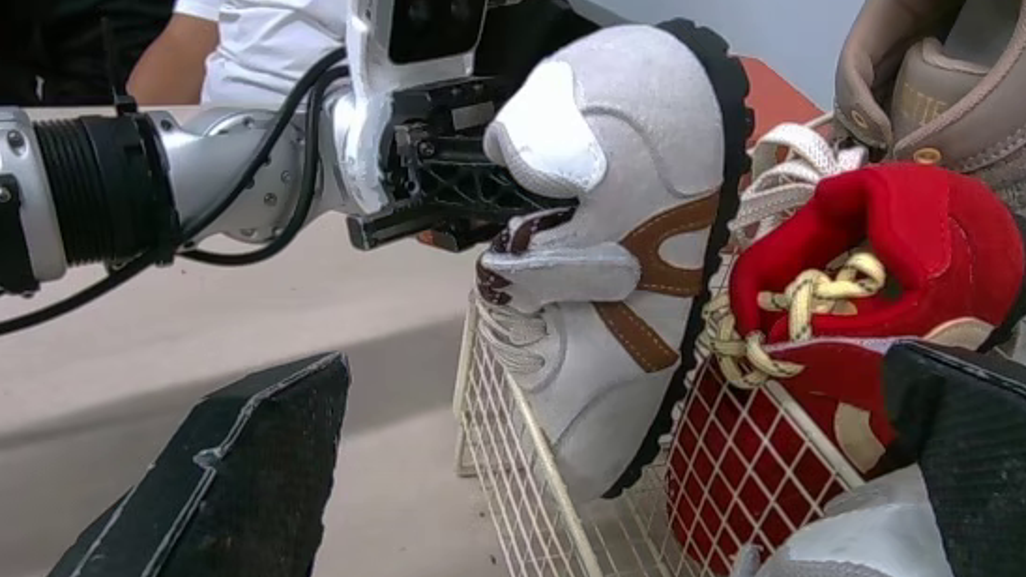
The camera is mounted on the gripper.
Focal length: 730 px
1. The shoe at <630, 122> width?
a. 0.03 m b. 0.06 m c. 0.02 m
b. 0.06 m
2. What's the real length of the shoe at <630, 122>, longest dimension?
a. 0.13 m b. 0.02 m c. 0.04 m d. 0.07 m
a. 0.13 m
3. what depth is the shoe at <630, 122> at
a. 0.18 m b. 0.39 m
a. 0.18 m
